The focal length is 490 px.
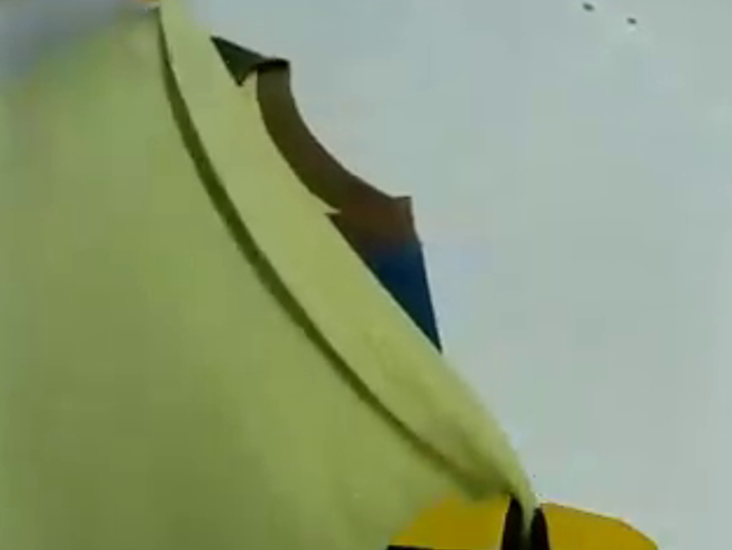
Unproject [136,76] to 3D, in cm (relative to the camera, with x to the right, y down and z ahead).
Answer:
(-13.4, -10.4, 23.8)

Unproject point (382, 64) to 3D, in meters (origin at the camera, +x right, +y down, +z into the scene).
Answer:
(0.004, -0.109, 0.243)

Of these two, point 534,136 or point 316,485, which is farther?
point 534,136

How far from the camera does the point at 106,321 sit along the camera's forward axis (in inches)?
6.30

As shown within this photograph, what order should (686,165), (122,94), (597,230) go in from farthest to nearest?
(122,94)
(686,165)
(597,230)

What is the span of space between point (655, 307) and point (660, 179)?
0.073 m

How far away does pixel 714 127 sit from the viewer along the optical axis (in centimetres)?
21.9

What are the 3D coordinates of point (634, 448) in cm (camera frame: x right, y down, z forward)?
(8.2, 5.6, 13.2)

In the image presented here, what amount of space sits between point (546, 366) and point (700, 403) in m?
0.058

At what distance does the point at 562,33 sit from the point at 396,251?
201 mm

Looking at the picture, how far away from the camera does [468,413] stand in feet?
0.433

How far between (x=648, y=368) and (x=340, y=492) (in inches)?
4.31

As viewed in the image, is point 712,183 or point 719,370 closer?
point 719,370

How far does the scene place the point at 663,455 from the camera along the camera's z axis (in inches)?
5.10

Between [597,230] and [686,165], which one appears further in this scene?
[686,165]

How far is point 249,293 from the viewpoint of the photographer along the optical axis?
6.42 inches

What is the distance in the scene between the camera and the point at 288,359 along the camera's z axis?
150mm

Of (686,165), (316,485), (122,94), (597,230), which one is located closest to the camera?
(316,485)

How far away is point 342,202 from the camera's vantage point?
0.186m

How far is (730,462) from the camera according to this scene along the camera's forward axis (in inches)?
4.88

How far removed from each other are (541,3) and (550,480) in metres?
0.302

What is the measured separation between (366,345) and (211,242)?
0.071 metres

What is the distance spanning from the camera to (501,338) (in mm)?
157
